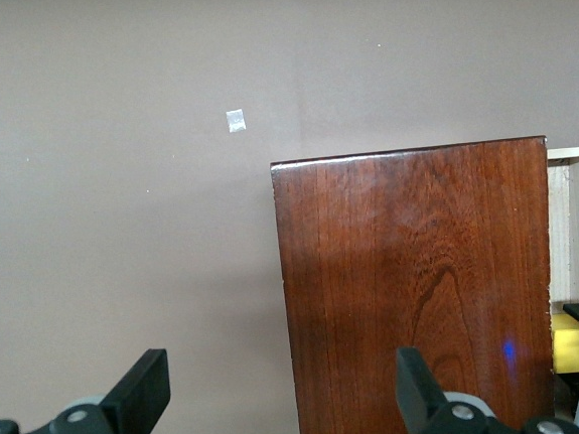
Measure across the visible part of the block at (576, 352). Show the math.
Actual size: about 5.5 cm
Opposite edges: (576, 321), (576, 372)
Size in the image = 372 - 321 = 51 px
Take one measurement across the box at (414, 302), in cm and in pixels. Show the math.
Actual size: about 25.2 cm
Opposite edges: (287, 315), (548, 289)
Size in the image = sqrt((548 - 287)^2 + (315 - 289)^2) = 262 px
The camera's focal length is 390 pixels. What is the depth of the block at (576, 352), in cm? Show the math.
Distance = focal length * actual size / size in the image = 390 * 5.5 / 51 = 42.1 cm
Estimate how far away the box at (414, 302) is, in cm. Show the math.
Distance = focal length * actual size / size in the image = 390 * 25.2 / 262 = 37.5 cm
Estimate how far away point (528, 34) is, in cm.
54.6
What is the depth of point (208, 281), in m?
0.594
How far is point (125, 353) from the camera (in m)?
0.608
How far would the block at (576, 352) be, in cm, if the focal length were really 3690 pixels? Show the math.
Distance = focal length * actual size / size in the image = 3690 * 5.5 / 51 = 397.9 cm
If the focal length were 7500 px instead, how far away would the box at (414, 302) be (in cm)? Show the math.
Distance = focal length * actual size / size in the image = 7500 * 25.2 / 262 = 721.4 cm
